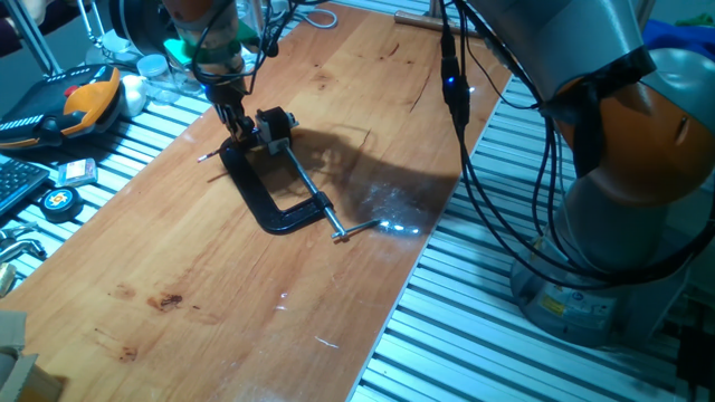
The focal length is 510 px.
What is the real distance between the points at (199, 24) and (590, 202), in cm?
61.9
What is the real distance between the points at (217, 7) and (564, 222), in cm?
59.0
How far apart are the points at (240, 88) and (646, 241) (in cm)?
67.9
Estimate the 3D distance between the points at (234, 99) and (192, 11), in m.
0.186
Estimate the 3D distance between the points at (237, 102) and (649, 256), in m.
0.692
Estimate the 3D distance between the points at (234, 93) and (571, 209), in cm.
58.6
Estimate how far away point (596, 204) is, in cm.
67.0
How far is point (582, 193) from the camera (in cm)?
68.3
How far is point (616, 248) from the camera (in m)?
0.653
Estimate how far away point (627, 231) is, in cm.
65.2
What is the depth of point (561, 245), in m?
0.698
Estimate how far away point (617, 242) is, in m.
0.653
